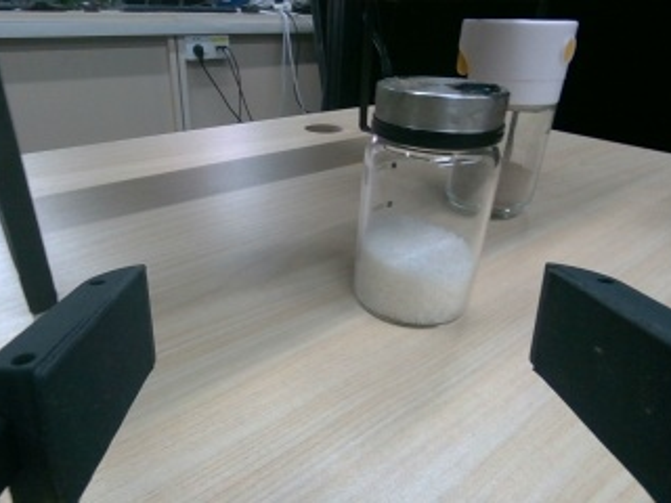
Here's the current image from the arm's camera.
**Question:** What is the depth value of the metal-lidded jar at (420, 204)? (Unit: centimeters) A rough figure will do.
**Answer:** About 23 cm from the camera.

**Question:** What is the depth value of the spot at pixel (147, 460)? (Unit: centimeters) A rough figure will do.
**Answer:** About 17 cm from the camera.

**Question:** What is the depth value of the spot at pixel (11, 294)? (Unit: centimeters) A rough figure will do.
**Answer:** About 26 cm from the camera.

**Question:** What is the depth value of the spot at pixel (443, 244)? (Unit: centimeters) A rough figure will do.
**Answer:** About 24 cm from the camera.

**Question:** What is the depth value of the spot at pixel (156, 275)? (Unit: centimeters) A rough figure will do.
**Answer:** About 29 cm from the camera.

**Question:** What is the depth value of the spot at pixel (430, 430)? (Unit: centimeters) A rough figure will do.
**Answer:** About 19 cm from the camera.

